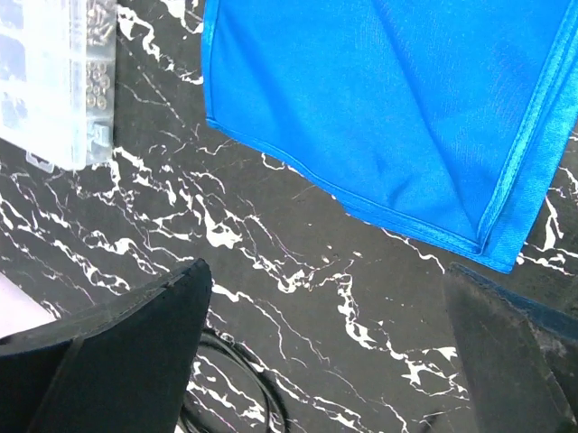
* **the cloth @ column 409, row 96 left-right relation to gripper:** right
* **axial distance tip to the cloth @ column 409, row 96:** 13.4 centimeters
